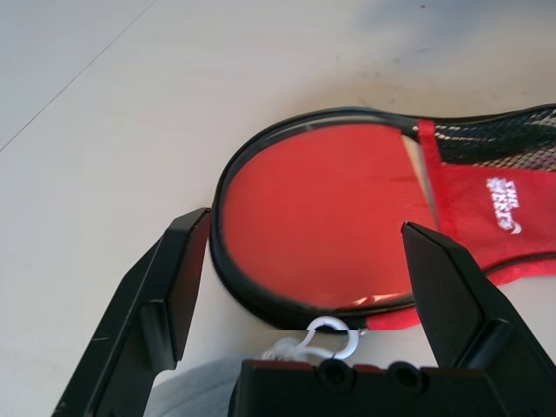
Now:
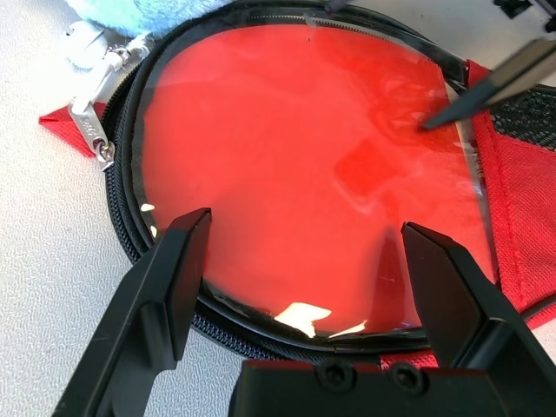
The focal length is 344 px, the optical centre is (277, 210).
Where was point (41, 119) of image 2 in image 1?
hidden
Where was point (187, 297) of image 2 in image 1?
on the gripper
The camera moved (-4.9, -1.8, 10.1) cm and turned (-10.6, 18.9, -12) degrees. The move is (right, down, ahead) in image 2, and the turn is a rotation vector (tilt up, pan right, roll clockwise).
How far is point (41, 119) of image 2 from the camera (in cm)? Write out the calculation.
Same point in image 1: hidden, so can't triangulate
Depth by eye: about 16.4 cm
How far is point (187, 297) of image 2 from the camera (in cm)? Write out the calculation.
Same point in image 1: it moves with the camera, so can't triangulate
Depth by eye: about 9.4 cm
